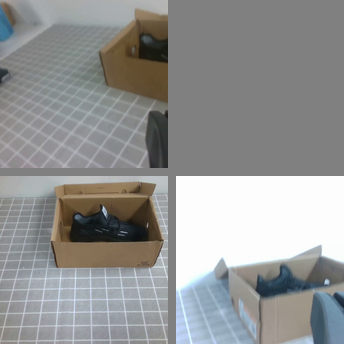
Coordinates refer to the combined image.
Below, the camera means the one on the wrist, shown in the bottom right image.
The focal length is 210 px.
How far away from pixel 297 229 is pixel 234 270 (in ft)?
1.272

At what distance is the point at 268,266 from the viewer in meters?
0.637

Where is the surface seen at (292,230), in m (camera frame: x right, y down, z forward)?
(0.130, -0.120, 0.862)

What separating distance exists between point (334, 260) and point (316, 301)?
1.901 feet

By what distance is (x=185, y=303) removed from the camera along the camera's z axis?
650 mm

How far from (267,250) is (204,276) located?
10.34 inches

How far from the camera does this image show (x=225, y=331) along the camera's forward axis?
20.17 inches

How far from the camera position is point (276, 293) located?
1.848 ft

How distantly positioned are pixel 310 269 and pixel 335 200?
0.368 metres

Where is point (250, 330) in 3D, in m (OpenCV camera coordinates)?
(-0.022, 0.163, 0.487)

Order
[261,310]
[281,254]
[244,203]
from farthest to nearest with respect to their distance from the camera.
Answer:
1. [281,254]
2. [244,203]
3. [261,310]

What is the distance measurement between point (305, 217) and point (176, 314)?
0.595 metres

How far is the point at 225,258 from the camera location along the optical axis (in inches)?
30.59

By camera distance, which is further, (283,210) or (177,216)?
(283,210)

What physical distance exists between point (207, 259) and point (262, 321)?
0.400 meters

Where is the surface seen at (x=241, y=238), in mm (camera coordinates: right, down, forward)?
(-68, -79, 779)

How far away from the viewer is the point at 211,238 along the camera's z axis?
729 mm

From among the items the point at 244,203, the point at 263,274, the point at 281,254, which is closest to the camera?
the point at 263,274

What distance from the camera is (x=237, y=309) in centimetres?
56.9

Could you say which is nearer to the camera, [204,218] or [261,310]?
[261,310]

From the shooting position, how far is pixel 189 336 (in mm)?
495

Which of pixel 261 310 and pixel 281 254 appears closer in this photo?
pixel 261 310

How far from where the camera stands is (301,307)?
450 mm
